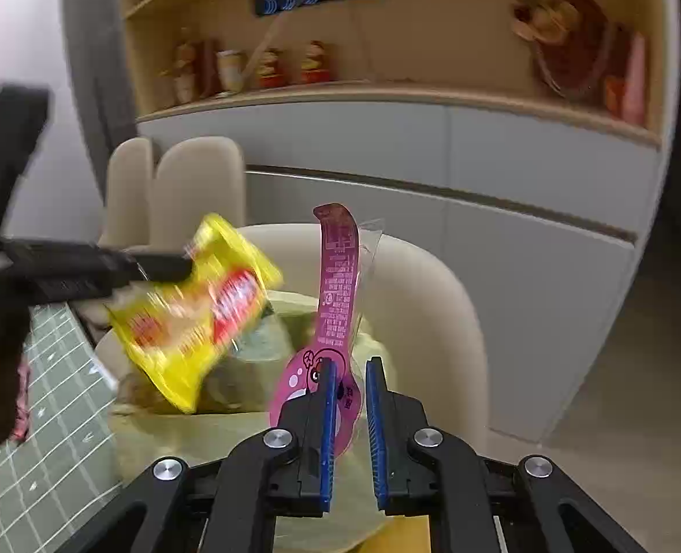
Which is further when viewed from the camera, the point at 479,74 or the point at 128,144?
the point at 128,144

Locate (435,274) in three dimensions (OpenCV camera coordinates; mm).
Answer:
(89, -2, 328)

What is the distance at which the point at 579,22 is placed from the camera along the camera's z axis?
0.526 metres

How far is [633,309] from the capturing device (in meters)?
1.335

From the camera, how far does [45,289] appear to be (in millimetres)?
115

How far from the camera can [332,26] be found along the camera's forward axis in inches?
35.36

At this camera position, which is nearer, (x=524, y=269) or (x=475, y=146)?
(x=475, y=146)

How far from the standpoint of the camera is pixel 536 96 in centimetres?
68.2

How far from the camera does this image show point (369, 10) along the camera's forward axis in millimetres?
815

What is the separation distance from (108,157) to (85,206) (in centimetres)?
48.1

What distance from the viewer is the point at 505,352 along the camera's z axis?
2.768ft

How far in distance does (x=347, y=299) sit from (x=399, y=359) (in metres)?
0.218

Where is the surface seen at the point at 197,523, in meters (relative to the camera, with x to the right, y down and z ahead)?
(-0.033, 0.055, 0.061)

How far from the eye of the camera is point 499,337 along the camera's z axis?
0.829m

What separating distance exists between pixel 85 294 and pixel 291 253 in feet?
0.816

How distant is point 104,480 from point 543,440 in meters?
1.171

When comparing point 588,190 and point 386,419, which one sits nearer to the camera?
point 386,419

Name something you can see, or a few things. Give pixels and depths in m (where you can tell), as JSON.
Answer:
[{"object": "bag-lined bin", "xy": [256, 349]}, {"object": "pink wrapper", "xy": [339, 286], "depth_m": 0.142}, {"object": "green grid mat", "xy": [30, 447]}]
